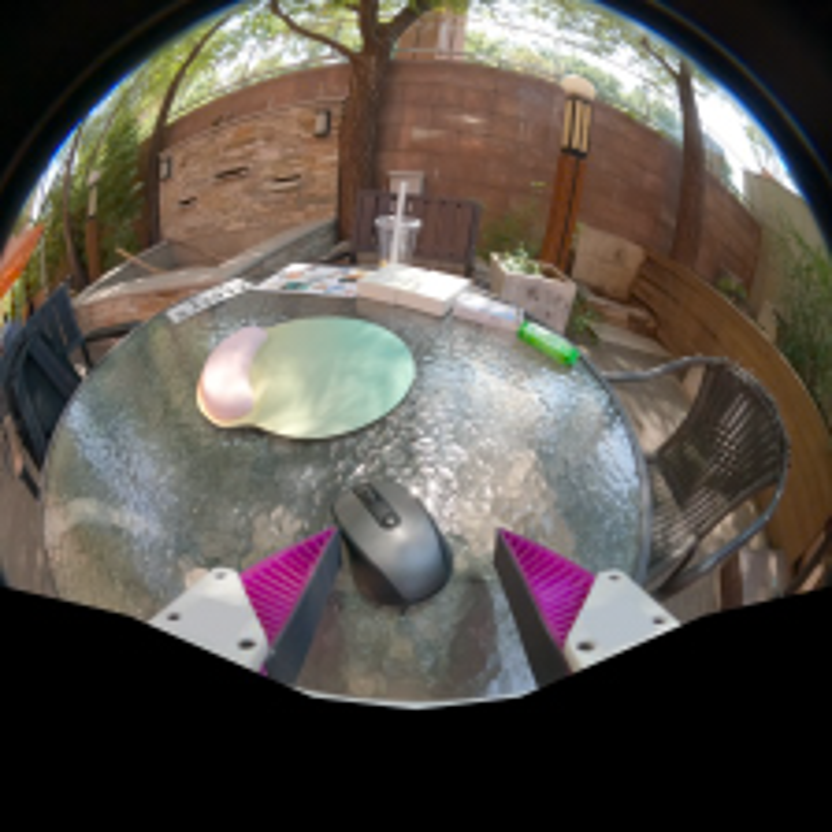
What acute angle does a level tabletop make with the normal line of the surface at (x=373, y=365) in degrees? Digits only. 88
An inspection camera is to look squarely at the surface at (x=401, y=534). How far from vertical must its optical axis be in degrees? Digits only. 6
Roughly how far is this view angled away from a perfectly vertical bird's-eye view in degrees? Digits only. 47
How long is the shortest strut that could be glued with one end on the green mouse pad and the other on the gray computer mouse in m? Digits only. 0.076
